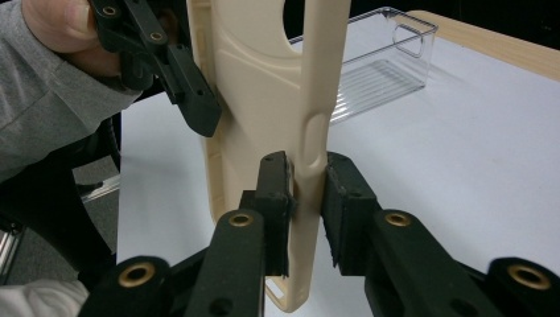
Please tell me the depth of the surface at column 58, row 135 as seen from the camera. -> 11.8 inches
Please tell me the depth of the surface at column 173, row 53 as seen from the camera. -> 5.1 inches
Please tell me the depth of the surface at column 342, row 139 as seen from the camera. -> 12.6 inches
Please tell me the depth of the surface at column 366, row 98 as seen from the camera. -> 14.3 inches
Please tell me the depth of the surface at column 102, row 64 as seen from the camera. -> 9.2 inches
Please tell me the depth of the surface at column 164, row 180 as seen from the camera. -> 13.0 inches
